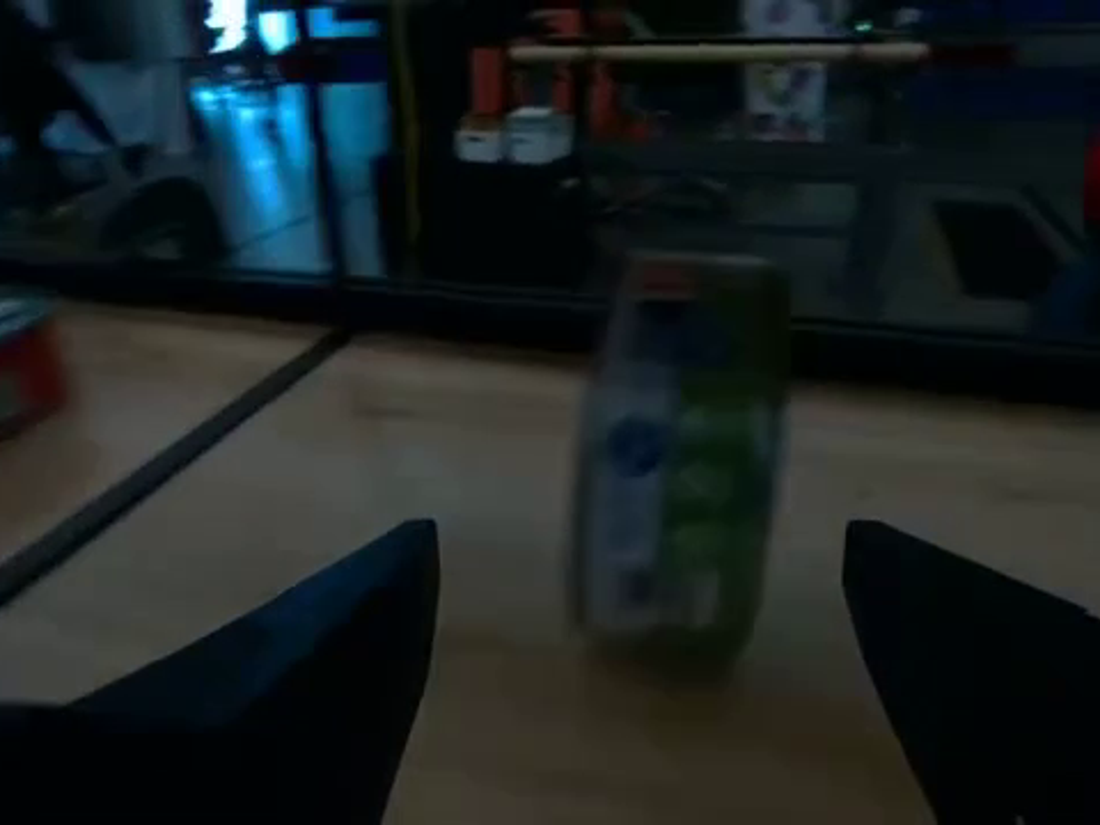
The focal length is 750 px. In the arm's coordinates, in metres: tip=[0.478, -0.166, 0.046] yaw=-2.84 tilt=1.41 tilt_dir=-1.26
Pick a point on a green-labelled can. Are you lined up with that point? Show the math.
Green-labelled can: pixel (674, 459)
Going straight down, the gripper lands at: (652, 786)
Gap right in the image ≈ 0.005 m
Gap up in the image ≈ 0.017 m
Image right, in the arm's axes = (cos(yaw), sin(yaw)) = (cos(-2.84), sin(-2.84)) = (-0.955, -0.297)
Image up, in the arm's axes = (-sin(yaw), cos(yaw)) = (0.297, -0.955)
Move = gap right × image right + gap up × image up = 0.005 × (-0.955, -0.297) + 0.017 × (0.297, -0.955) = (0.000, -0.018) m
New position = tip + move = (0.478, -0.166) + (0.000, -0.018) = (0.478, -0.184) m
Length of the move = √(0.000² + (-0.018)²) = 0.018 m
Lined up (within 0.02 m)? 0.018 < 0.02, so yes
